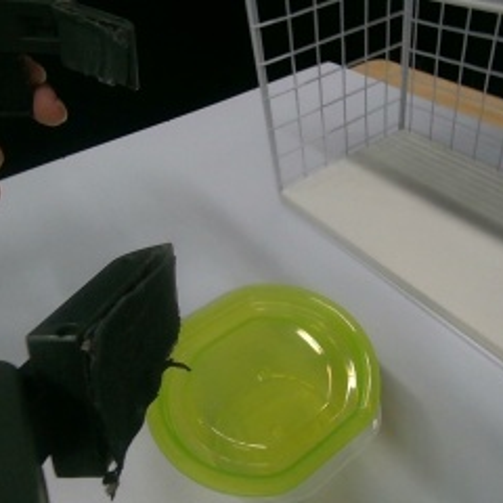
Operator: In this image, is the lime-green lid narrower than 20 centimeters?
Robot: Yes.
